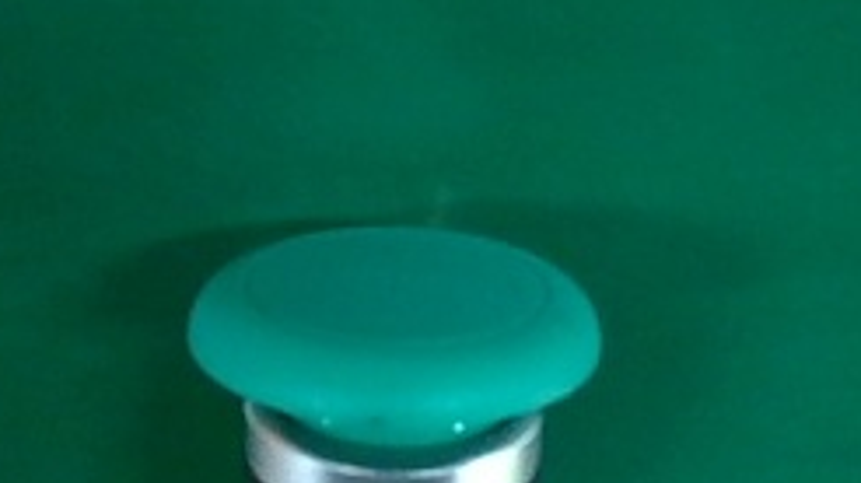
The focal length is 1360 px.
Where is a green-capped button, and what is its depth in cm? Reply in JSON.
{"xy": [386, 337], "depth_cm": 12.5}
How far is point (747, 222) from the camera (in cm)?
16.4
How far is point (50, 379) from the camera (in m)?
0.161
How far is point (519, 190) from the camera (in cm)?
15.9
